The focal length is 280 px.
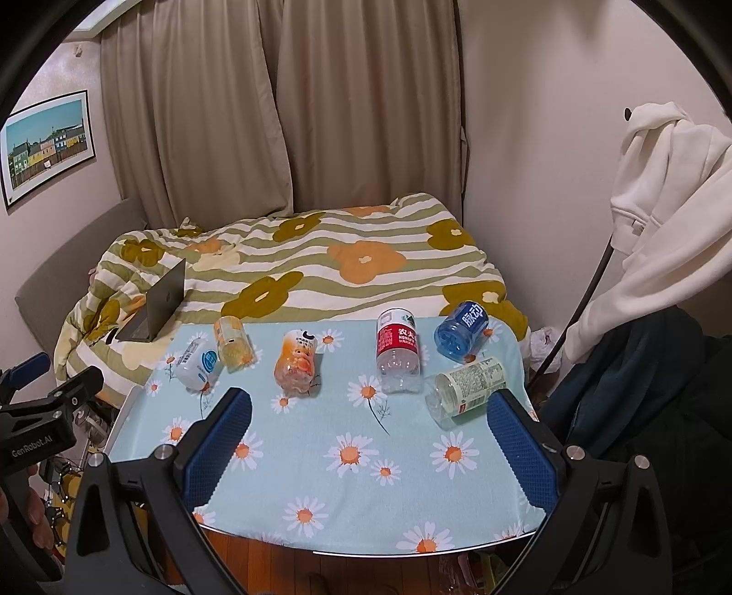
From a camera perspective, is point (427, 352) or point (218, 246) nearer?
point (427, 352)

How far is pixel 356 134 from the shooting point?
132.2 cm

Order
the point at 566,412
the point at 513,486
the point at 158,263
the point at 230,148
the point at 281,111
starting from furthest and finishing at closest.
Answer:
1. the point at 230,148
2. the point at 281,111
3. the point at 158,263
4. the point at 566,412
5. the point at 513,486

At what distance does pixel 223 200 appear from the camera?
146.9 centimetres

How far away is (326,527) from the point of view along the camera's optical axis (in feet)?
0.833

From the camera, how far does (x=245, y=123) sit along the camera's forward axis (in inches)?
45.70

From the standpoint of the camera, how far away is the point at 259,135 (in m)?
1.224

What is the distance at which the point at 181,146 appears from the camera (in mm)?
1216

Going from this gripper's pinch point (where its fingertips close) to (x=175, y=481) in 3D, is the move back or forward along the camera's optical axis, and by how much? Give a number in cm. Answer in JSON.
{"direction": "back", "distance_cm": 7.4}

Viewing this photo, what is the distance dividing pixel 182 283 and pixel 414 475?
3.568ft

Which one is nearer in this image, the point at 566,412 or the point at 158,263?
the point at 566,412

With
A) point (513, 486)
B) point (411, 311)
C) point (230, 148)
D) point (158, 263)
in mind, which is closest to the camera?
point (513, 486)

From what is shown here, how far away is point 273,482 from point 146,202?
1953 mm

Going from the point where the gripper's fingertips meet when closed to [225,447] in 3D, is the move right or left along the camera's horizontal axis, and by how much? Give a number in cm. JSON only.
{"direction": "left", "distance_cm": 5.2}

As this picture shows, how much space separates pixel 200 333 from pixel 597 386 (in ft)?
2.306

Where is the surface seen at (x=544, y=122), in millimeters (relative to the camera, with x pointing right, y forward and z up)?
(578, 620, 613)

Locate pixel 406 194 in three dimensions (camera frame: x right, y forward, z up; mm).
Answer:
(238, 1557, 693)

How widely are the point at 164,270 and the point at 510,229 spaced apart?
154.8cm

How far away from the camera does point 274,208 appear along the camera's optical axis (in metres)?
1.485

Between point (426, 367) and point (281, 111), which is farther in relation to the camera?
point (281, 111)

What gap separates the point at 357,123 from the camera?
1279 millimetres

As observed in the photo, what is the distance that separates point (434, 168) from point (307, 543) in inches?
66.72

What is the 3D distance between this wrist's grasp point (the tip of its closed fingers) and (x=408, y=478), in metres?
0.247

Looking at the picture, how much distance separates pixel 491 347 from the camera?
0.452m

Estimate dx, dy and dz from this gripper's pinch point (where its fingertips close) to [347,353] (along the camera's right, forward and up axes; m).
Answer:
(-0.034, 0.340, -0.033)

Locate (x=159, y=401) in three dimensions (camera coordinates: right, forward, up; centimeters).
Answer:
(-38.1, 39.3, -16.4)

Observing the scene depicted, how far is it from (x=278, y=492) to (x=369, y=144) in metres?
1.586
